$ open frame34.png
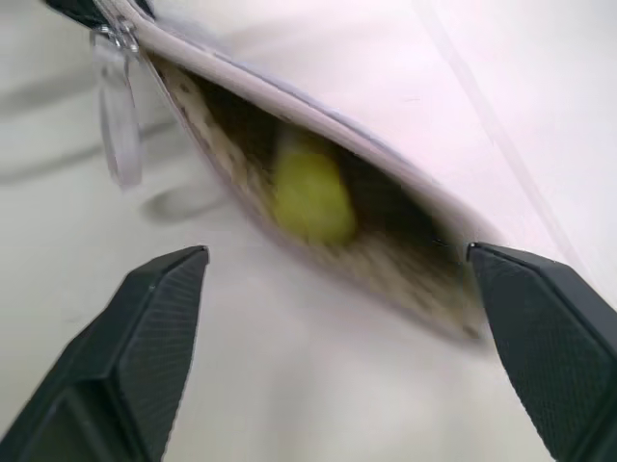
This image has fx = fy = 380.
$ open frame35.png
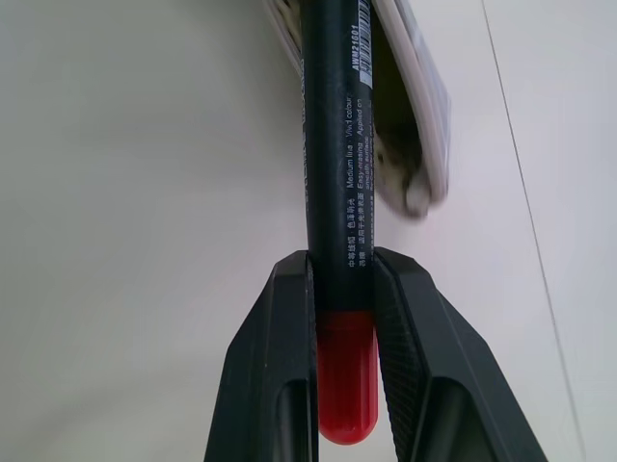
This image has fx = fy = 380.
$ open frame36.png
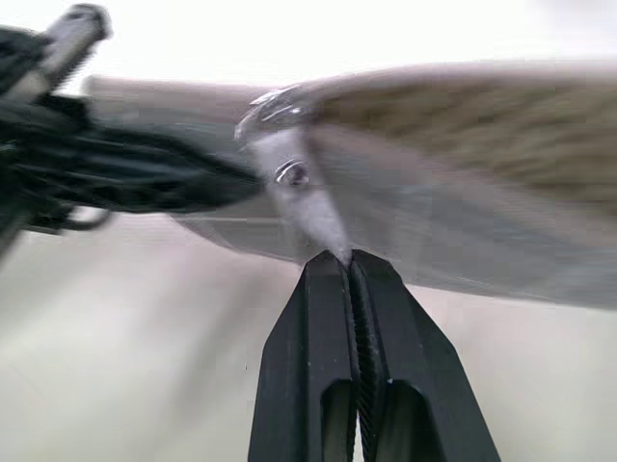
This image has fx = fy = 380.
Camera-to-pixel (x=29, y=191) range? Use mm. 117 mm
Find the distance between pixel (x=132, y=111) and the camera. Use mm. 104 mm
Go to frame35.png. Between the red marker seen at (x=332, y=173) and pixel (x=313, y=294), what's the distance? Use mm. 29 mm
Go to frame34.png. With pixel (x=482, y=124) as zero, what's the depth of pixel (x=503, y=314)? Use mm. -203 mm
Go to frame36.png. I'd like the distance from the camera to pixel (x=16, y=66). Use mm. 105 mm
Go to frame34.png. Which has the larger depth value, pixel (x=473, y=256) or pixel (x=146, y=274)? Pixel (x=473, y=256)
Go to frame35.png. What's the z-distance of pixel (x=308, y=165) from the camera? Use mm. 92 mm
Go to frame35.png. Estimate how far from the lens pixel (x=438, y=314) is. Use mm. 67 mm
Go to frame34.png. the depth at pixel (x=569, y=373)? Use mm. 63 mm
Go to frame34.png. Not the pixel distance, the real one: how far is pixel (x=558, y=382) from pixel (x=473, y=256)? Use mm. 41 mm
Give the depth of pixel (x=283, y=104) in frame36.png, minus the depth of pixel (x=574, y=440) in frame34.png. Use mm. 24 mm
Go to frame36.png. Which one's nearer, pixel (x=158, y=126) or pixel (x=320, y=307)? Pixel (x=320, y=307)
